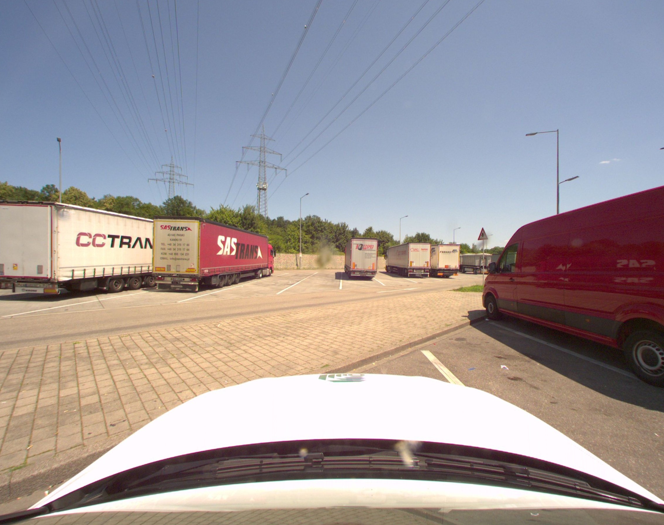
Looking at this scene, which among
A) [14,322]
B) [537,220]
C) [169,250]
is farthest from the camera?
[169,250]

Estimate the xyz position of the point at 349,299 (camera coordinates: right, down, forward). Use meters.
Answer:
(0.76, 1.62, 12.37)

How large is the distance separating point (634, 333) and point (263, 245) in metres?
25.8

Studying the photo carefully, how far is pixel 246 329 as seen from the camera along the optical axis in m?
6.25

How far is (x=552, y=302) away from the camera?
5372 millimetres

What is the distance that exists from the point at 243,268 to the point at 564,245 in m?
19.9

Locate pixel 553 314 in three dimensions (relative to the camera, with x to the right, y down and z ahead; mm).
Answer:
(4178, 967, 5238)

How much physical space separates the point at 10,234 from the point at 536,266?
18290mm

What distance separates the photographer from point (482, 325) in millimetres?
7219

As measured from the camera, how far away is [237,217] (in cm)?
4528

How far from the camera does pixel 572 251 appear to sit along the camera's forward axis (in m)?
4.89

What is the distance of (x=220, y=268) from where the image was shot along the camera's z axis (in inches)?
699

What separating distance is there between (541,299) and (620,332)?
5.27 feet

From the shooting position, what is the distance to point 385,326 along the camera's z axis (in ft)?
21.7

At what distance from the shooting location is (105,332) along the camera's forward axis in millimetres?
6519

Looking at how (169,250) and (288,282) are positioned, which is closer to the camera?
(169,250)

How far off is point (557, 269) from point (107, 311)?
13.1 meters

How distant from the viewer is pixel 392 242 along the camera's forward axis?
2851 inches

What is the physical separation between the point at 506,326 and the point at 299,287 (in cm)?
1438

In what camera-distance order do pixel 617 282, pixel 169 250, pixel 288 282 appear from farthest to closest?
pixel 288 282, pixel 169 250, pixel 617 282

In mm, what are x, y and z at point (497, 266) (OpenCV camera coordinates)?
(4530, 118, 7674)

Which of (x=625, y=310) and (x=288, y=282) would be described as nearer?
(x=625, y=310)

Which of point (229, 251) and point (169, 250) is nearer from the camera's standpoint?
point (169, 250)
